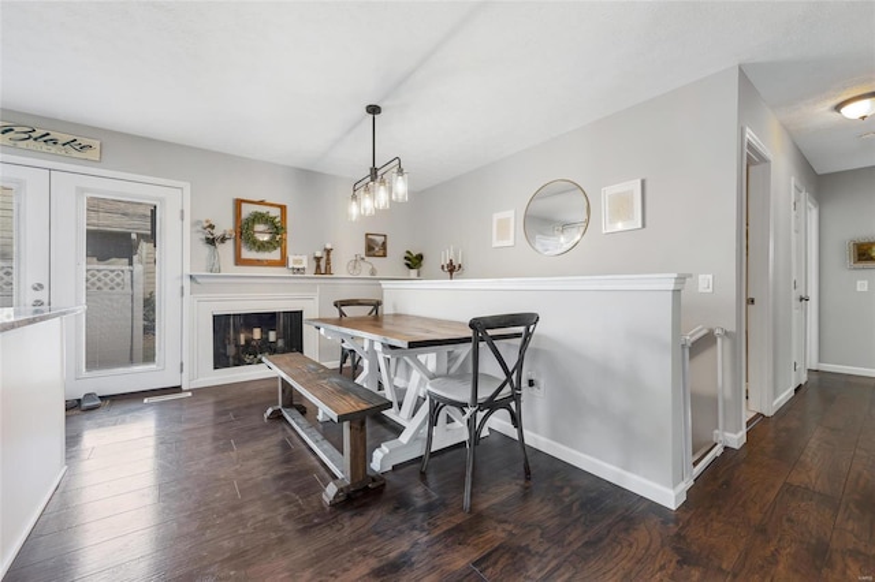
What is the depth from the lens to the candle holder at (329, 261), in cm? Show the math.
Edge pixels: (329, 243), (329, 274)
Physical span across the line of sight ~ 38.3 cm
Span in pixels = 274 - 243 = 31 px
Focal length ~ 350 px
Depth = focal length * physical span / span in pixels = 350 * 38.3 / 31 = 432.4 cm
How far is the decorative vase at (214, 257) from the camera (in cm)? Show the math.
Edge pixels: (213, 245), (213, 273)
Physical span across the line of sight ~ 28.7 cm
Span in pixels = 273 - 245 = 28 px
Depth = focal length * physical span / span in pixels = 350 * 28.7 / 28 = 358.8 cm
